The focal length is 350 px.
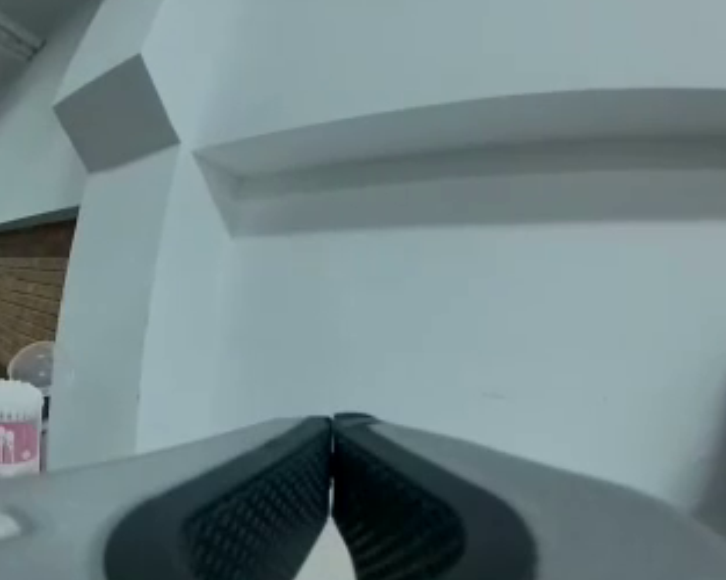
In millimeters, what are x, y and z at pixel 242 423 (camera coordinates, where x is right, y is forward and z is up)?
(-252, 711, -291)

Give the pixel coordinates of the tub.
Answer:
(8, 425)

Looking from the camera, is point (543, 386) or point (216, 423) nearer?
point (543, 386)

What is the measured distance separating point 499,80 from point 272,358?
655 millimetres

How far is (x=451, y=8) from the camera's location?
19.37 inches

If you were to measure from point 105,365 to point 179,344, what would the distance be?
171 mm

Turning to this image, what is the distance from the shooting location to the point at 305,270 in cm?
70.9

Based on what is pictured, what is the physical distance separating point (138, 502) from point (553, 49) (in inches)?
25.52

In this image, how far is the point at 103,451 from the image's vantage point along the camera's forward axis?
594mm

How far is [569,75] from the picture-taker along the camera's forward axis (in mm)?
421

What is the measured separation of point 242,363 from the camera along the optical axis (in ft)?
2.399

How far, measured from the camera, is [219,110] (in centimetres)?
63.9

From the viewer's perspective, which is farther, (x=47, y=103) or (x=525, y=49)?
(x=47, y=103)

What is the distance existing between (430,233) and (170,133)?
57.5 centimetres

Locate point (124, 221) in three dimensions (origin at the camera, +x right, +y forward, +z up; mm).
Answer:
(-531, 664, 140)

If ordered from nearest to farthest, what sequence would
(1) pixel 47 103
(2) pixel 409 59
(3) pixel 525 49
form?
(3) pixel 525 49
(2) pixel 409 59
(1) pixel 47 103

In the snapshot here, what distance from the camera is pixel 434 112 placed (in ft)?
1.666

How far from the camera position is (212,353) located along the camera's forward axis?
74.5 centimetres
